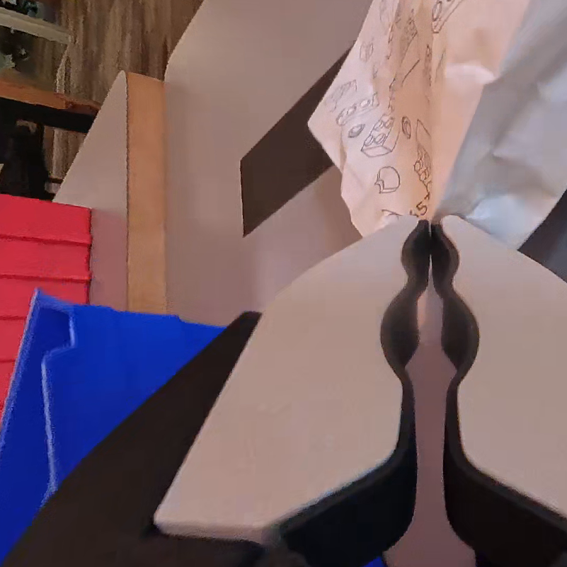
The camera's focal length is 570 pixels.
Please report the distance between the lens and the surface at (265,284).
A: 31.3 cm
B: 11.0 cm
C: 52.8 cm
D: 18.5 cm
A

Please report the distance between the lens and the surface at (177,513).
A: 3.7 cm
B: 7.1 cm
B

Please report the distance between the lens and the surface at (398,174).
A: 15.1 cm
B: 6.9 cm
A

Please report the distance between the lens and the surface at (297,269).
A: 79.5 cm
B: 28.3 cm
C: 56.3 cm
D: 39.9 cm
B

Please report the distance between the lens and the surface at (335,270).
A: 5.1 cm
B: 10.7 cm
B

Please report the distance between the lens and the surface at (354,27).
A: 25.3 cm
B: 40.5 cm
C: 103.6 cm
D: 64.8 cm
A

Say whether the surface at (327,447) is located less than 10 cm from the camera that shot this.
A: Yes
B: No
A

